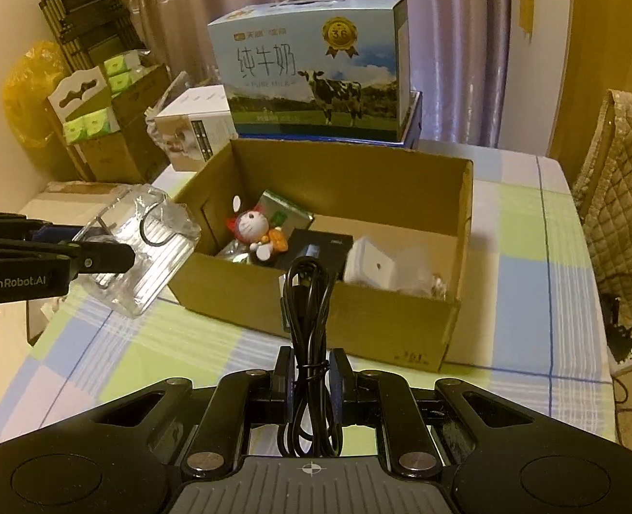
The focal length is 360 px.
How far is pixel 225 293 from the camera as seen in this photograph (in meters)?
0.384

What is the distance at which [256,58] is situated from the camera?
467 millimetres

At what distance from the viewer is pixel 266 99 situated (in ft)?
1.704

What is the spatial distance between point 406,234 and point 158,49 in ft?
5.992

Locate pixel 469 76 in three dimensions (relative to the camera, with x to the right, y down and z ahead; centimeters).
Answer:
(61.7, -72.7, 123.6)

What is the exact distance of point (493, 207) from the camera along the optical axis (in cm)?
51.8

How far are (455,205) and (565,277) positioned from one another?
0.187 metres

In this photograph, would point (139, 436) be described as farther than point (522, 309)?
No

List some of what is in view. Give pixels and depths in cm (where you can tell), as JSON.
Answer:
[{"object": "coiled black cable", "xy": [310, 318]}, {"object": "worktop", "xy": [530, 274], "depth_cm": 42.4}]

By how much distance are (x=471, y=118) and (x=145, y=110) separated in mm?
1320

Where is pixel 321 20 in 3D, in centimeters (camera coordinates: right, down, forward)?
(0.8, -30.6, 39.7)

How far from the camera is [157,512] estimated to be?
4.1cm

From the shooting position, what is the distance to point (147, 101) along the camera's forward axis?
1201 mm

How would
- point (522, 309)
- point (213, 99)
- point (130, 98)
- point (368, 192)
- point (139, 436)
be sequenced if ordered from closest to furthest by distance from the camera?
point (139, 436), point (522, 309), point (368, 192), point (213, 99), point (130, 98)

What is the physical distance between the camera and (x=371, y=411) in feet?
0.284

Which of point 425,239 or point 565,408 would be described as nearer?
point 565,408

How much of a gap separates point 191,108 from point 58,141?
1163mm

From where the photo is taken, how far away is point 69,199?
129.6cm
